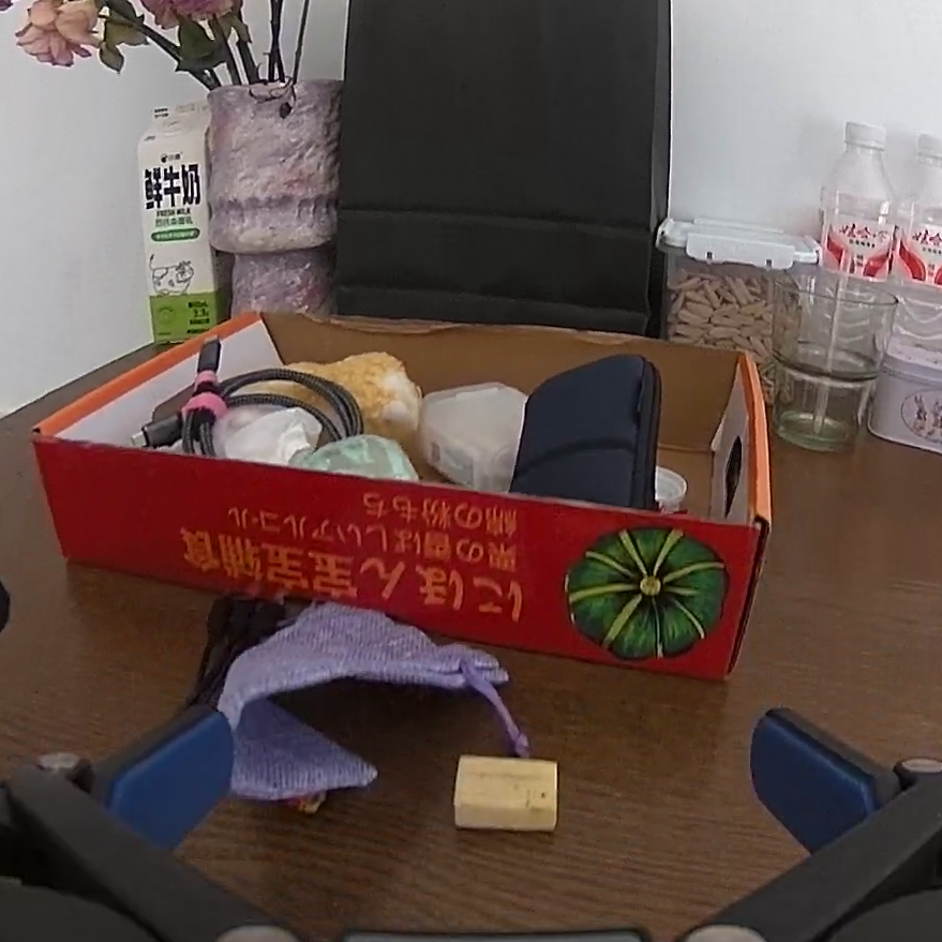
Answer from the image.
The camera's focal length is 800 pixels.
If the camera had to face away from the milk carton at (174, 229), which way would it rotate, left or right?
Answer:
Right
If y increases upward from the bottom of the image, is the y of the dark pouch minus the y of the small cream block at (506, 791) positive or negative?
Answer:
Positive
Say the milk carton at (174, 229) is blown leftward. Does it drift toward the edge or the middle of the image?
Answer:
The edge
